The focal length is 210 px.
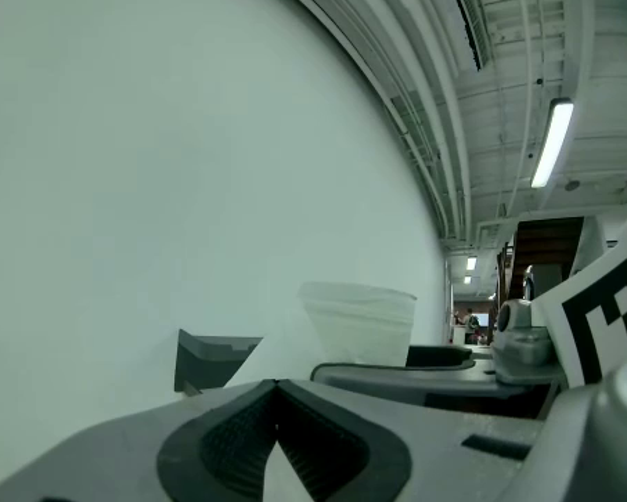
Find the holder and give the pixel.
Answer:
(213,358)

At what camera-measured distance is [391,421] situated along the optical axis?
59mm

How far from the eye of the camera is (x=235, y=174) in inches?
14.67

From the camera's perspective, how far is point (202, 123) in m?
0.325

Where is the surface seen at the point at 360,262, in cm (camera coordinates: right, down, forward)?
(17.0, 3.8, 76.1)

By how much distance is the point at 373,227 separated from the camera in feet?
2.972

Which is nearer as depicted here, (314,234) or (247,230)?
(247,230)

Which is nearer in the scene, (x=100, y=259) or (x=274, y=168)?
(x=100, y=259)

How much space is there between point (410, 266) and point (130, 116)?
1.558 meters

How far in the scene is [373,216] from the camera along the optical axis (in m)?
0.924

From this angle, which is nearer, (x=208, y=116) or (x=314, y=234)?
(x=208, y=116)

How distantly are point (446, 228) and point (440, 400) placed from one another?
3592 mm

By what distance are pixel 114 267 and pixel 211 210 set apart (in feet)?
0.573

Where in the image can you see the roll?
[357, 325]

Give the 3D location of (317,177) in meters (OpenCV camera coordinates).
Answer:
(0.015, -0.212, 0.603)

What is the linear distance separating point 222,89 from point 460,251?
16.043 feet

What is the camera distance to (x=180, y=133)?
0.289 m

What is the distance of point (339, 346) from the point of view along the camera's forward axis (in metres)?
0.115

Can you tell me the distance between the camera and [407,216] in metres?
1.520
